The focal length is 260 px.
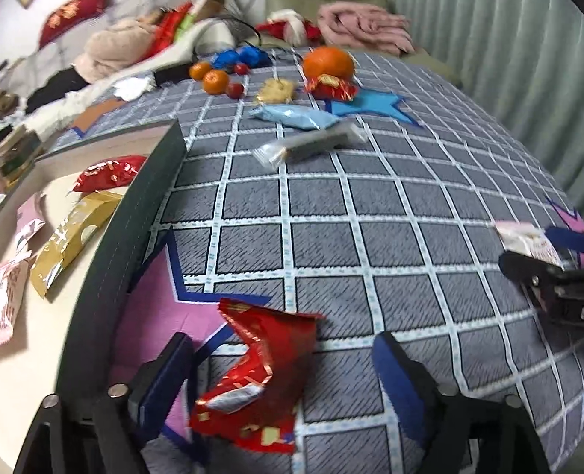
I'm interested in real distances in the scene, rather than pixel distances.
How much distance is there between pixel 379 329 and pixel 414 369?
4.4 cm

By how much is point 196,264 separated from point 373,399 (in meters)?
0.114

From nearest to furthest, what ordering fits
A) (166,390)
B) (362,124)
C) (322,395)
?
(166,390), (322,395), (362,124)

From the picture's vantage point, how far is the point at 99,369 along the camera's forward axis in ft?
0.288

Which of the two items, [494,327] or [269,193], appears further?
[269,193]

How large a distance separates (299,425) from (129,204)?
14.2 centimetres

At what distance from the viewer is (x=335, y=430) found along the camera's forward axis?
0.281ft

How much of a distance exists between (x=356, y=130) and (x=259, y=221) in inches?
5.19

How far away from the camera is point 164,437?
3.10 inches

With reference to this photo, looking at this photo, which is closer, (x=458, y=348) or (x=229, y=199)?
(x=458, y=348)

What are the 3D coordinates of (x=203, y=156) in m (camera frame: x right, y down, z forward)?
(-0.073, -0.069, 0.205)

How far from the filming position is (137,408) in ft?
0.176

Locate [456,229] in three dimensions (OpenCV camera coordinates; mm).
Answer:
(117, -9, 161)

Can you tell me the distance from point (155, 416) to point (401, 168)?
0.731 ft

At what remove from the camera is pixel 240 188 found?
17.6cm

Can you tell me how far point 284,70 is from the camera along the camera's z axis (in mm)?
372

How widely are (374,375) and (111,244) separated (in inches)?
5.64

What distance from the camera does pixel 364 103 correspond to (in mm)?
288

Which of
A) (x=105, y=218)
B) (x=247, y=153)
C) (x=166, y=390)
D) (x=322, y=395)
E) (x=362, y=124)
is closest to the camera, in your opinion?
(x=166, y=390)

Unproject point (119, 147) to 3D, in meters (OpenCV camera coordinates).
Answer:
(-0.159, -0.089, 0.199)

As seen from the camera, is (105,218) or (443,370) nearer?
(443,370)

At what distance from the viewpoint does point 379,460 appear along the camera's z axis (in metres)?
0.075

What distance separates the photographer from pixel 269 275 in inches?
5.31
